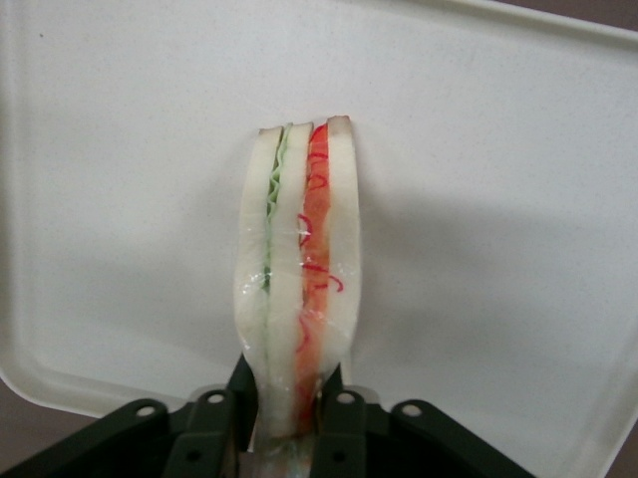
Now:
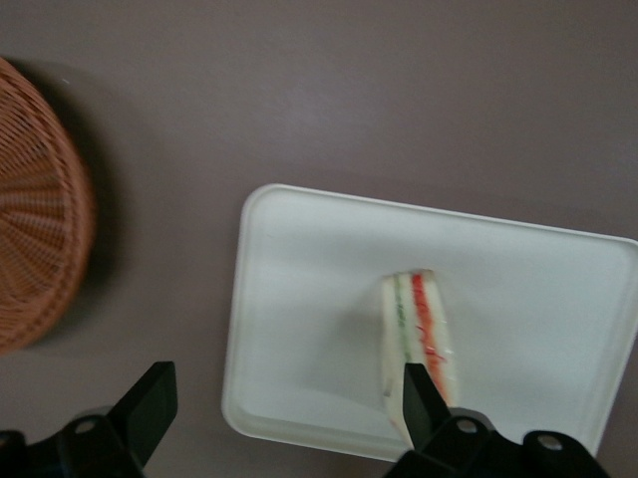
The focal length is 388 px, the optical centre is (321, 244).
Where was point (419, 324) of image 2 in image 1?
[306, 213]
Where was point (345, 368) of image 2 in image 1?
[199, 302]
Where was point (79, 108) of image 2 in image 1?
out of view
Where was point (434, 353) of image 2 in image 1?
[322, 268]
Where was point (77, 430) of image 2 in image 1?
on the gripper
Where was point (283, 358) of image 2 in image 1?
[93, 277]
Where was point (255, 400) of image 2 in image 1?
[56, 347]
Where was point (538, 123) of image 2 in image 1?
out of view
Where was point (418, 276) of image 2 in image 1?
[322, 128]
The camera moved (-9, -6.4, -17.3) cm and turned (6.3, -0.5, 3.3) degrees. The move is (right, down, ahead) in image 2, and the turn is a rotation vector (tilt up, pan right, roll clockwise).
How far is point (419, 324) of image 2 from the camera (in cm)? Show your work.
Match in image 1: (306, 213)
Lens distortion: small
Without the rotation = (306, 213) rotated by (-6.3, 0.5, -3.3) degrees = (309, 257)
Parallax in x = 309 − 419 = -110 px
Pixels from centre = 309 − 321 = -12 px
Depth = (focal length × move right − pixels from centre × move ahead) / parallax = (388 × (-9) − (-12) × (-17.3)) / (-110) = (-3492 − 207.6) / (-110) = -3699.6 / (-110) = 33.6 cm
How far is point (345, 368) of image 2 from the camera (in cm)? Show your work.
Match in image 1: (199, 302)
Lens distortion: small
Without the rotation = (199, 302) rotated by (-6.3, 0.5, -3.3) degrees = (205, 353)
Parallax in x = 205 − 345 = -140 px
Pixels from centre = 205 − 321 = -116 px
Depth = (focal length × move right − pixels from centre × move ahead) / parallax = (388 × (-9) − (-116) × (-17.3)) / (-140) = (-3492 − 2006.8) / (-140) = -5498.8 / (-140) = 39.3 cm
